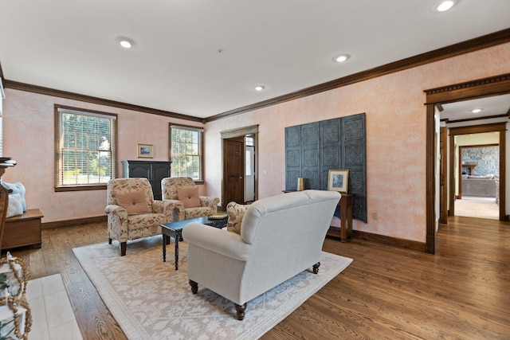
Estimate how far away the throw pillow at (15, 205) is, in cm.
339.5
